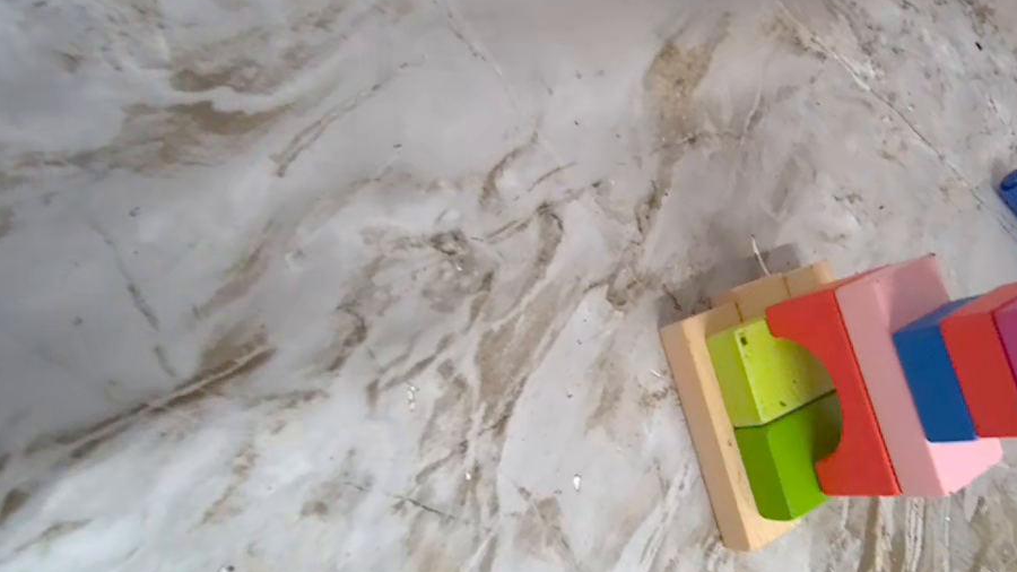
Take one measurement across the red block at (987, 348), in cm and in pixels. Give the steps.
Real size ≈ 3.4 cm
Edges: (983, 436), (991, 291)
Apparent size = √((991 − 983)² + (436 − 291)²) = 145 px
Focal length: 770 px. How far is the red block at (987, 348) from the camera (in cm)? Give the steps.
Depth = focal length × real size ÷ apparent size = 770 × 3.4 ÷ 145 = 18.1 cm
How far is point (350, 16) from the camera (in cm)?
23.3
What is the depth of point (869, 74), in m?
0.339
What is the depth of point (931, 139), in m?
0.352
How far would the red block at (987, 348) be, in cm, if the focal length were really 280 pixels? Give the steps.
Depth = focal length × real size ÷ apparent size = 280 × 3.4 ÷ 145 = 6.6 cm
